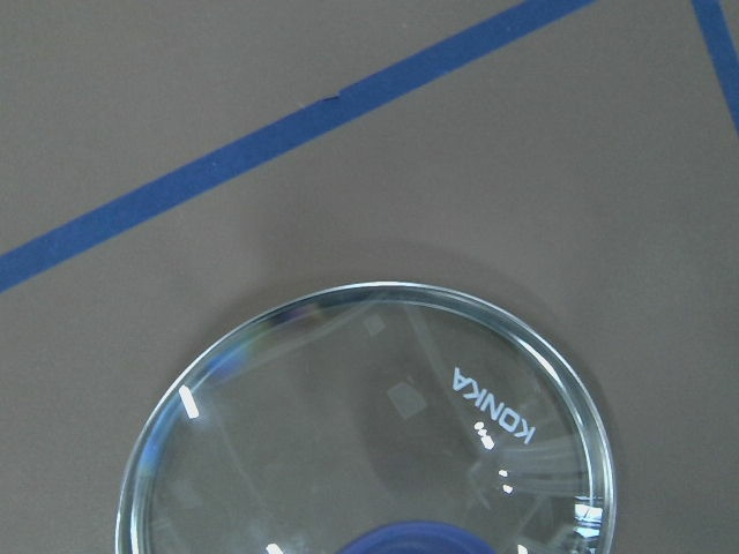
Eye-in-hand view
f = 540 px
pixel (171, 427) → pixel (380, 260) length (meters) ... 0.093
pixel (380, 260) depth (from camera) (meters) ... 0.188
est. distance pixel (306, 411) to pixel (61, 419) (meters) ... 0.082
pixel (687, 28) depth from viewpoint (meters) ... 0.193
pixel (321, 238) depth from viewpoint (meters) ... 0.184
